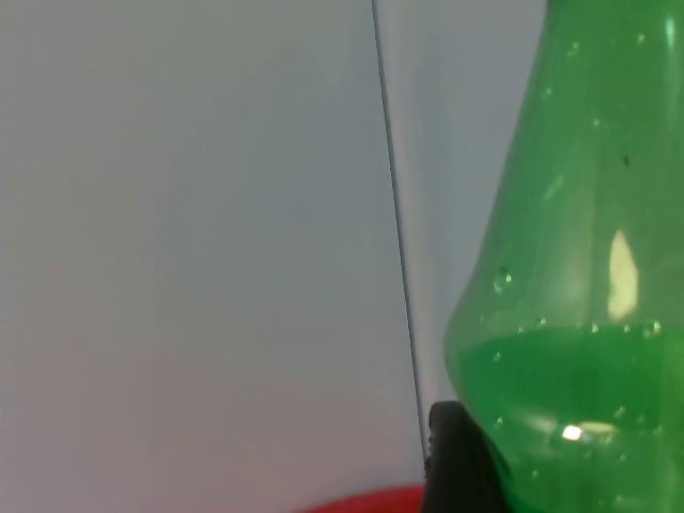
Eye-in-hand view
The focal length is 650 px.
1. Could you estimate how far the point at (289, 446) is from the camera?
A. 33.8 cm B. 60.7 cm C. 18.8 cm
A. 33.8 cm
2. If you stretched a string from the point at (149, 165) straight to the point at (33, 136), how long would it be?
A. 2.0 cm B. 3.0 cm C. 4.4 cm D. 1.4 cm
C. 4.4 cm
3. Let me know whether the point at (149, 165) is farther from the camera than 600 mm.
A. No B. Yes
A. No
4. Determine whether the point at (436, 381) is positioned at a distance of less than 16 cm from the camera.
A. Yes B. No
B. No
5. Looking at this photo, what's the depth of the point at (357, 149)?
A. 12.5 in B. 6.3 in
A. 12.5 in
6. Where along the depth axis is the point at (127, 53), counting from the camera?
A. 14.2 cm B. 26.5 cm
B. 26.5 cm
